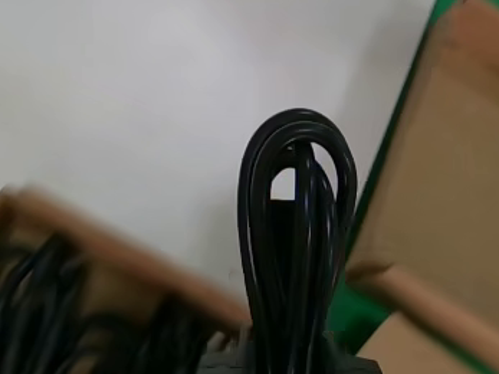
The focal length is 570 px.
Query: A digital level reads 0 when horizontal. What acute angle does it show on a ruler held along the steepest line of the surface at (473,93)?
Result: Approximately 1°
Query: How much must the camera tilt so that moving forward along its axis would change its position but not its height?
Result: Approximately 65°
